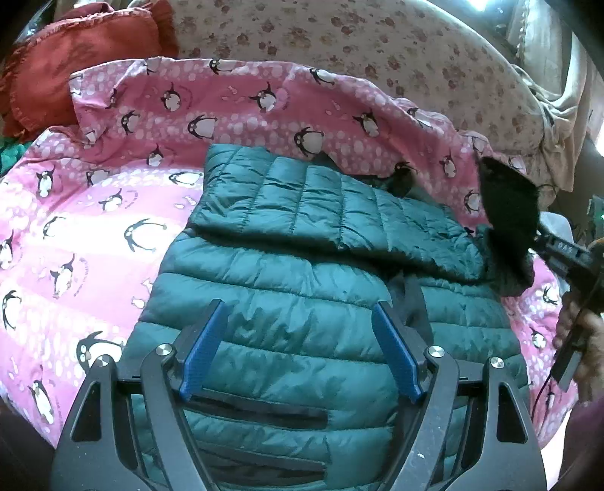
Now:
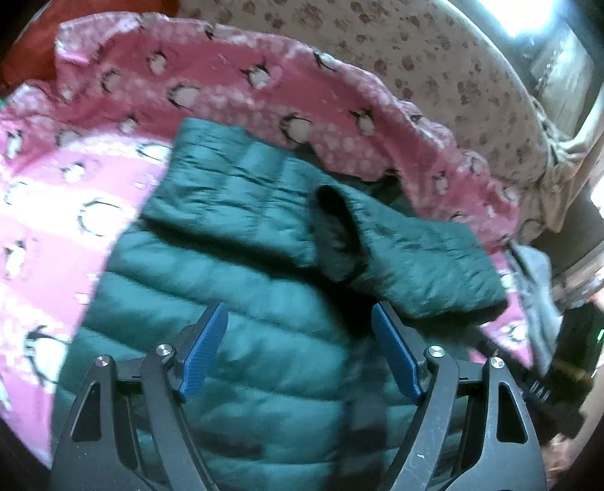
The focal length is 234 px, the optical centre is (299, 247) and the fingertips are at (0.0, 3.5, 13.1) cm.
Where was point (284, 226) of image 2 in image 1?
[318, 218]
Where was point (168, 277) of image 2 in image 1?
[222, 271]
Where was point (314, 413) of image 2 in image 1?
[372, 374]
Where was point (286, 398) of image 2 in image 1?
[343, 362]
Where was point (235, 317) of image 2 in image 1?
[287, 297]
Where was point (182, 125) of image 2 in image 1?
[210, 150]
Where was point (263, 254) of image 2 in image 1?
[304, 242]
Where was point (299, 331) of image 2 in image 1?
[346, 302]
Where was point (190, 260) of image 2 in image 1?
[240, 255]
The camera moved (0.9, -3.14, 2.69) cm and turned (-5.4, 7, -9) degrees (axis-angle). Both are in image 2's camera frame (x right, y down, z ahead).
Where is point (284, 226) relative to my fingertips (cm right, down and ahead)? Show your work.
Same point in image 1: (318, 218)
Lens distortion: small
Without the rotation = (318, 218) rotated by (5.4, -7, 9) degrees = (296, 197)
Parallax in y = 197 - 226 = -29 px
Pixels from centre = 197 - 247 = -50 px
Depth = (focal length * move down - pixels from centre * move ahead) / parallax = (234 * (-3.14) - (-50) * 2.69) / (-29) = (-734.76 - (-134.5)) / (-29) = -600.26 / (-29) = 20.7 cm
Right of the camera = (x - centre x) * depth / focal length = (284 - 299) * 20.7 / 234 = -1.3 cm
Down from the camera = (y - centre y) * depth / focal length = (226 - 247) * 20.7 / 234 = -1.9 cm
From the fingertips = (right, down, depth) - fingertips = (-1.3, -1.9, 20.7) - (0.0, 3.5, 13.1) = (-1.3, -5.4, 7.6) cm
Between the fingers? no
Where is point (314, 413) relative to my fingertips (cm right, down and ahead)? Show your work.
Same point in image 1: (372, 374)
Lens distortion: too large to triangulate
Depth ≈ 13.5 cm
Right of the camera ≈ 1.1 cm
Down from the camera ≈ 11.7 cm
From the fingertips = (right, down, depth) - fingertips = (1.1, 11.7, 13.5) - (0.0, 3.5, 13.1) = (1.1, 8.2, 0.4) cm
Between the fingers? no
